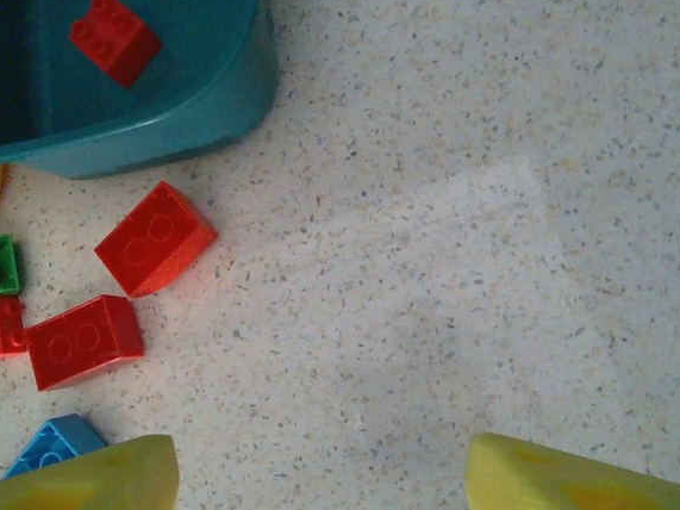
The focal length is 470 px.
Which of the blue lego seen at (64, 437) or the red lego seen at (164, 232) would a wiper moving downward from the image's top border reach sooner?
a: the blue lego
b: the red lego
b
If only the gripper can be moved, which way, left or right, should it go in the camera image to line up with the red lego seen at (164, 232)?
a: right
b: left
b
